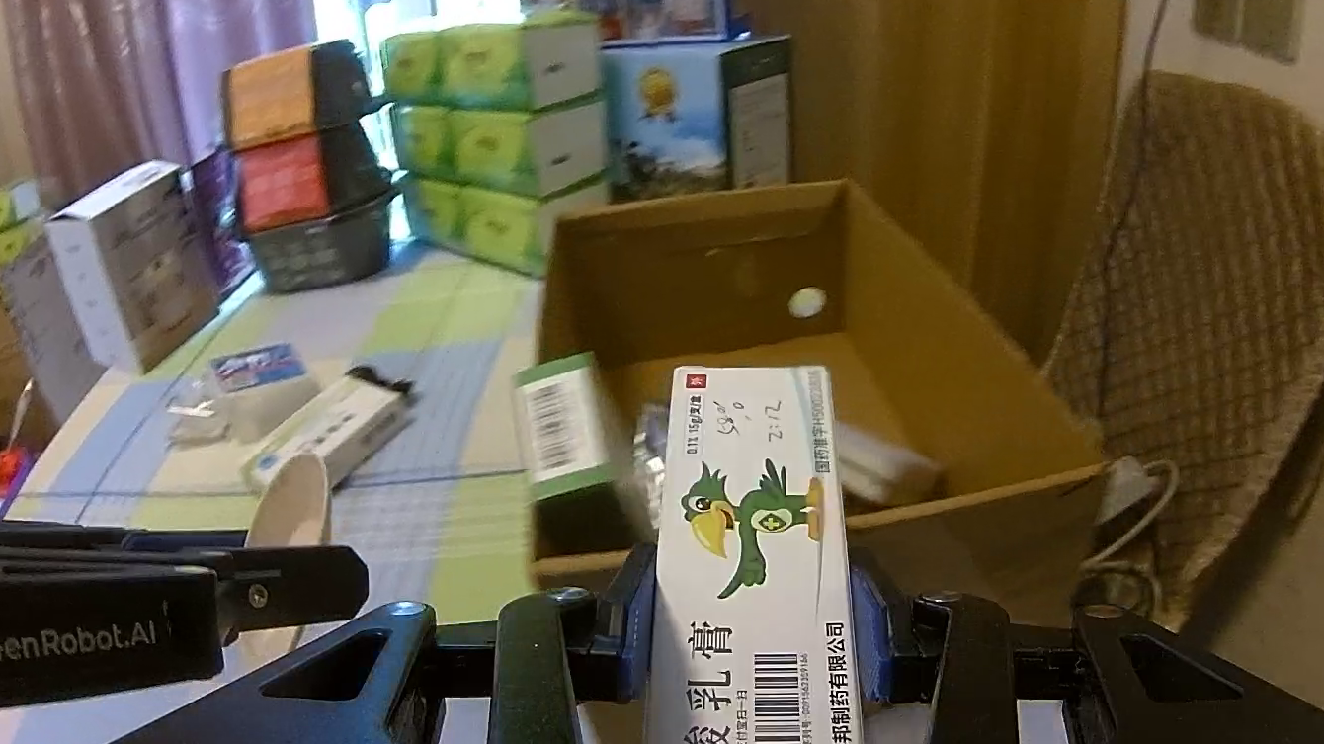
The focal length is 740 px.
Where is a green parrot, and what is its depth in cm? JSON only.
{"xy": [766, 507], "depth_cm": 13.7}
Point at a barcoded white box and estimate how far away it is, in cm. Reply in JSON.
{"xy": [755, 659], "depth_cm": 11.7}
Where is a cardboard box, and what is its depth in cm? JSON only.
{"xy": [711, 280], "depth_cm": 54.0}
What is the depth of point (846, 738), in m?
0.11
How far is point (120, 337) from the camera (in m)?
0.56
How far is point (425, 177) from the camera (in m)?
0.73
